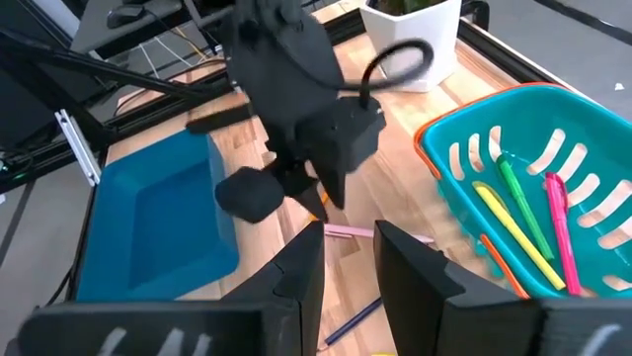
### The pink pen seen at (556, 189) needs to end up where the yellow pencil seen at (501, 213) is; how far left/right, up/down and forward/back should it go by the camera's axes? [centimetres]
5.8 centimetres left; 2.7 centimetres down; 0.7 centimetres forward

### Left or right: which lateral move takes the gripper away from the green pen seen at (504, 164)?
left

